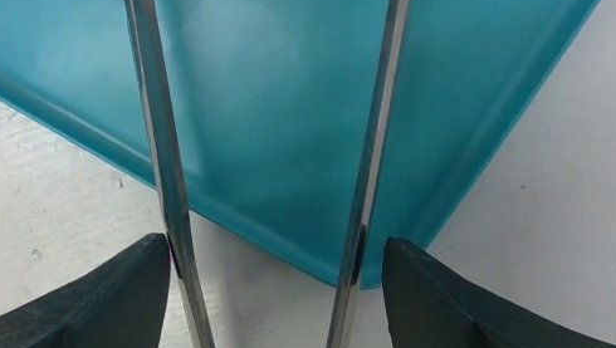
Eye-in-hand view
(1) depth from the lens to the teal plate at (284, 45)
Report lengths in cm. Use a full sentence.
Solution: The camera sees the teal plate at (284, 45) at a depth of 16.5 cm.
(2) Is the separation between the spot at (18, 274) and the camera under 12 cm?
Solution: no
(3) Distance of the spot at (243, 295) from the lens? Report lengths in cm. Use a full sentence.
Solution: The z-distance from the camera to the spot at (243, 295) is 17.9 cm.
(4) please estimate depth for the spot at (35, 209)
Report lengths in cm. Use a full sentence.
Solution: From where the picture was taken, the spot at (35, 209) is about 17.3 cm away.
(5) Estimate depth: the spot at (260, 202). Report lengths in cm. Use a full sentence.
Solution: As far as I can tell, the spot at (260, 202) is 17.2 cm from the camera.
